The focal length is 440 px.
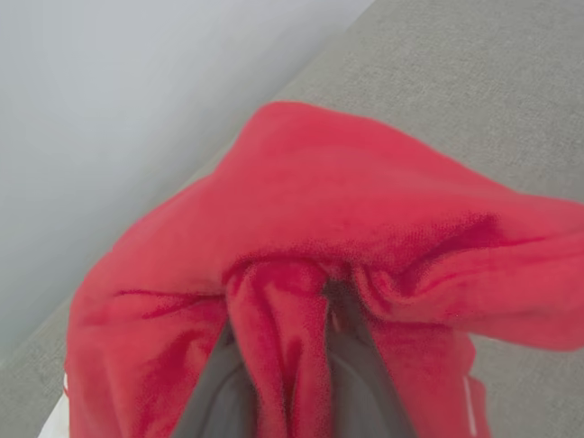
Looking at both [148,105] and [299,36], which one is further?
[299,36]

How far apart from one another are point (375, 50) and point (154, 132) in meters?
0.24

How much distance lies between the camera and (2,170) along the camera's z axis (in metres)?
0.38

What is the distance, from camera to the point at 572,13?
1.464 ft

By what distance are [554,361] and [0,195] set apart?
17.63 inches

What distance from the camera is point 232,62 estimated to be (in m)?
0.51

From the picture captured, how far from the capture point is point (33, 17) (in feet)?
1.11

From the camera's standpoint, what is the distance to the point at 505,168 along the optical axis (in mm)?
330

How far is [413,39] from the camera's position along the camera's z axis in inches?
17.47

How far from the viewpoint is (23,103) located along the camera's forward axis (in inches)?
14.44

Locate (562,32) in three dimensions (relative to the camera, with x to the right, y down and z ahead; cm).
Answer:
(26.7, -18.4, 42.6)

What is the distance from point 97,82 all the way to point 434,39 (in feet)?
1.05

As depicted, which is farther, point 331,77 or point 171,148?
point 171,148

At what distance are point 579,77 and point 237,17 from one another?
1.111 ft

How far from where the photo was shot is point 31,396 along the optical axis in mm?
276

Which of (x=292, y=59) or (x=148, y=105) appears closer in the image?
(x=148, y=105)

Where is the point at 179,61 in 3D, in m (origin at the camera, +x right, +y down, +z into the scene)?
(-0.113, -0.158, 0.457)

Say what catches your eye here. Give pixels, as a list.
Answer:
- garment (369, 206)
